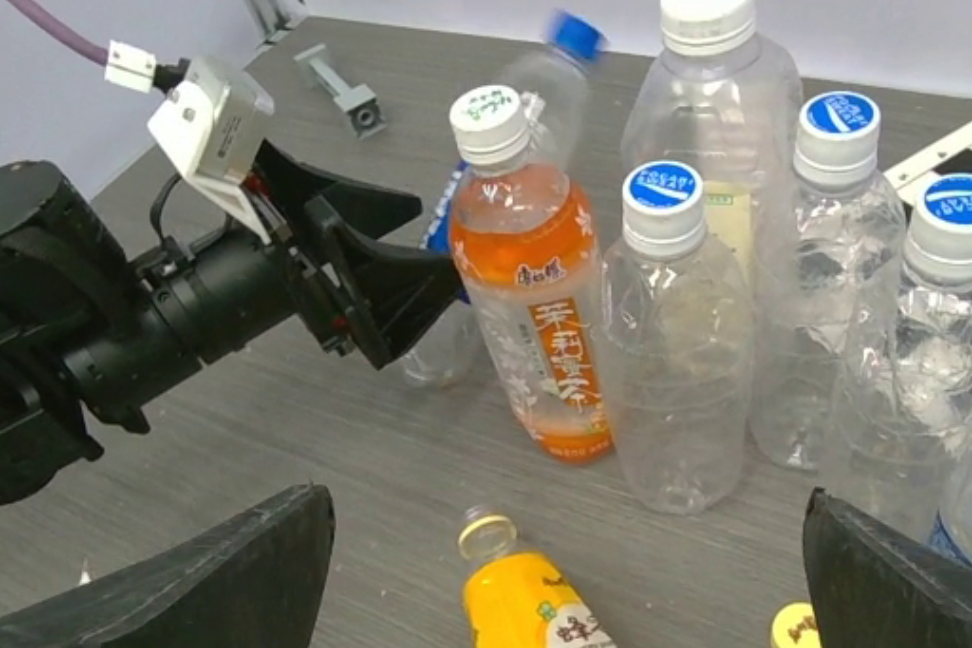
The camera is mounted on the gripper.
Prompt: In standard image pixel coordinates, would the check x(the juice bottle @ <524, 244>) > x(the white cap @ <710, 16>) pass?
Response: no

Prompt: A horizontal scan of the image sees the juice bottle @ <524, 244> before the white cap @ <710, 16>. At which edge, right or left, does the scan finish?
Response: right

